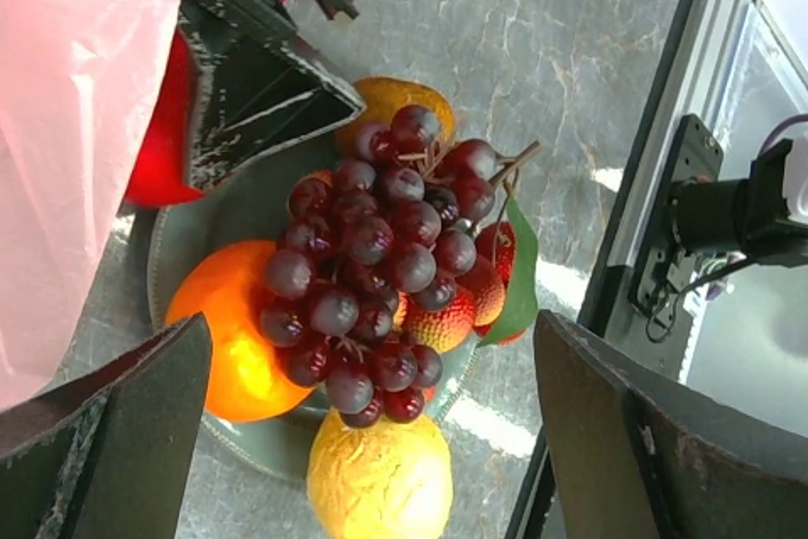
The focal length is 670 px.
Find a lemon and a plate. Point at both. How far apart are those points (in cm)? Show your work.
Lemon: at (381, 492), depth: about 30.2 cm
Plate: at (245, 208), depth: about 34.7 cm
Gap in the image plane: about 15.0 cm
Depth gap = 34.7 - 30.2 = 4.5 cm
Distance = sqrt(gap in the image plane^2 + depth gap^2) = sqrt(15.0^2 + 4.5^2) = 15.7 cm
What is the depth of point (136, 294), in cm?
32.4
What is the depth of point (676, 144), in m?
0.605
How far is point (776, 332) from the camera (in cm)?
71.9
